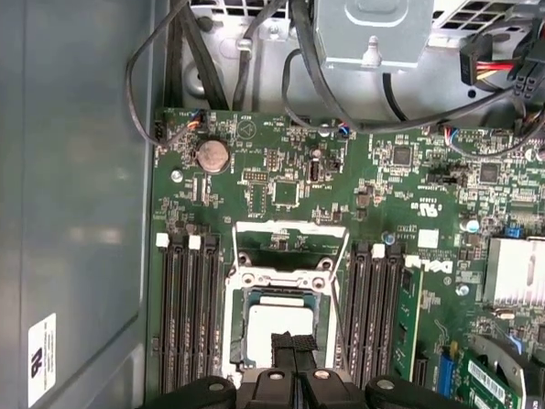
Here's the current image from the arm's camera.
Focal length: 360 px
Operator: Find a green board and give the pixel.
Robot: x=279, y=166
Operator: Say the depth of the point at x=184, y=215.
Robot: 240 millimeters
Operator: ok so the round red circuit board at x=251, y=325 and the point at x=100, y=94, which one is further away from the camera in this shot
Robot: not found
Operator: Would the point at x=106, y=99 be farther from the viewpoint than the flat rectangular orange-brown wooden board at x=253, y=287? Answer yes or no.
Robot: no flat rectangular orange-brown wooden board in view
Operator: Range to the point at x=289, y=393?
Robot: 95 millimeters
